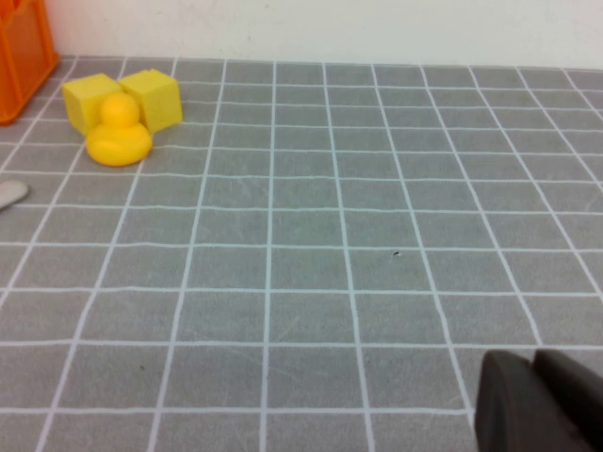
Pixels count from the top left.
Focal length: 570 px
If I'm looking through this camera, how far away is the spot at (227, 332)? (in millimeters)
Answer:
Approximately 311 mm.
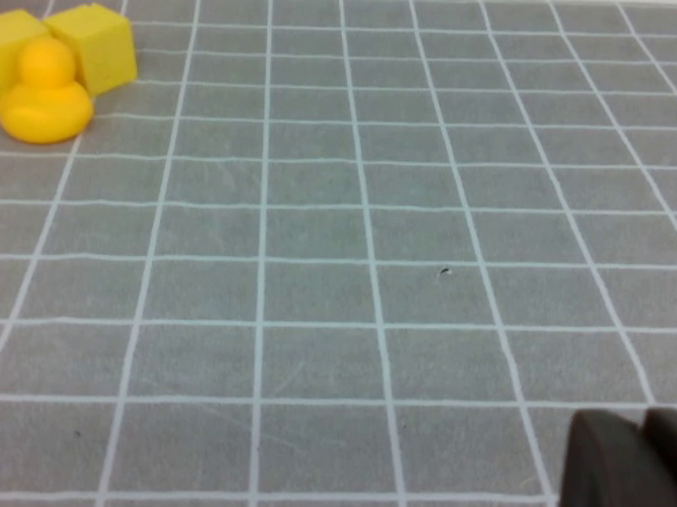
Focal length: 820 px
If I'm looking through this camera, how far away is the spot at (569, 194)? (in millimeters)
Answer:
Approximately 421 mm.
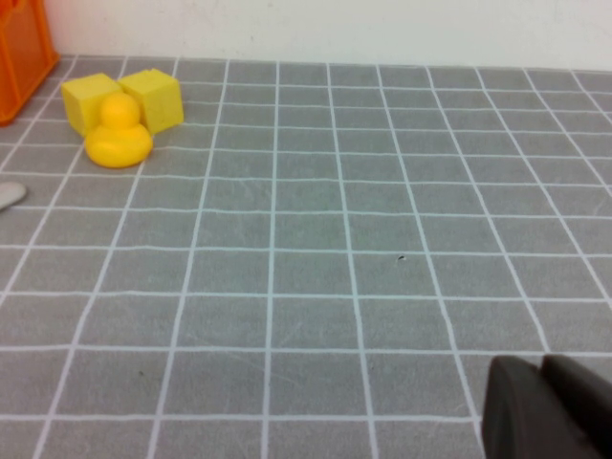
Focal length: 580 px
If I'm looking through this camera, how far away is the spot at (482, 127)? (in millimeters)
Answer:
Approximately 498 mm.
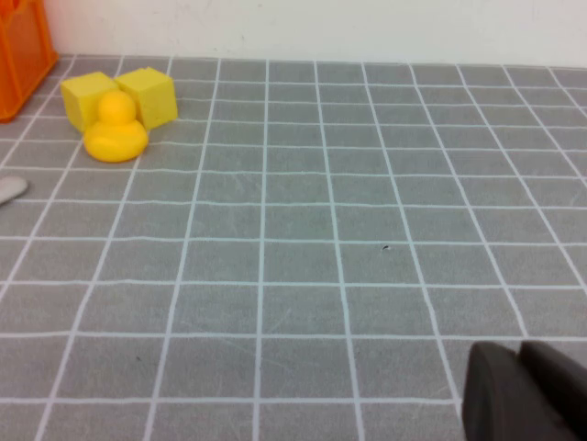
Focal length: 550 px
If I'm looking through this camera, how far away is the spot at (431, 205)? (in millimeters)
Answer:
Approximately 404 mm.
